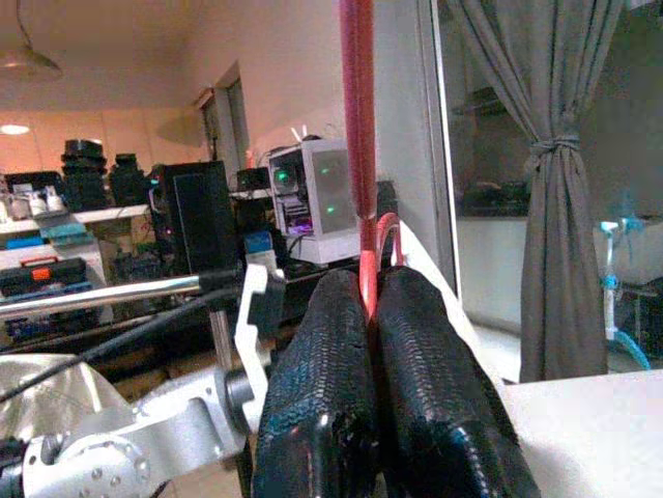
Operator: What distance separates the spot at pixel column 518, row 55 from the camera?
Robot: 122.7 cm.
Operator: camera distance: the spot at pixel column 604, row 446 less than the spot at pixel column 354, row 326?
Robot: No.
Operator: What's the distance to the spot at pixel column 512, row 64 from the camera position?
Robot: 122.7 cm.
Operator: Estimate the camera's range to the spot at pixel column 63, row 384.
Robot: 70.5 cm.
